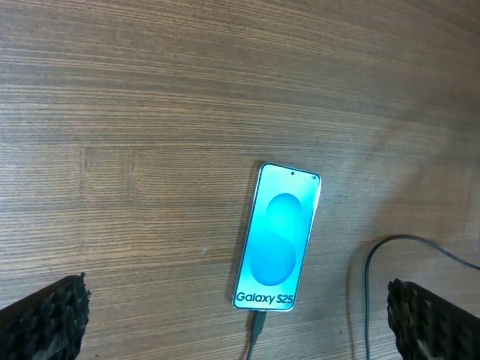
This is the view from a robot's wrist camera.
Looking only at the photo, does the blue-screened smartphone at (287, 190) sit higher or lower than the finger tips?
In the photo, the blue-screened smartphone at (287, 190) appears higher than the finger tips.
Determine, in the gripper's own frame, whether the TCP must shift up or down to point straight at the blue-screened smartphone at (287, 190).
The gripper should go down.
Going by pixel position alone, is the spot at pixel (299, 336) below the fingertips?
Yes.
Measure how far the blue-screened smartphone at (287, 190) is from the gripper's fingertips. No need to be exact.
0.23 m from the fingertips.
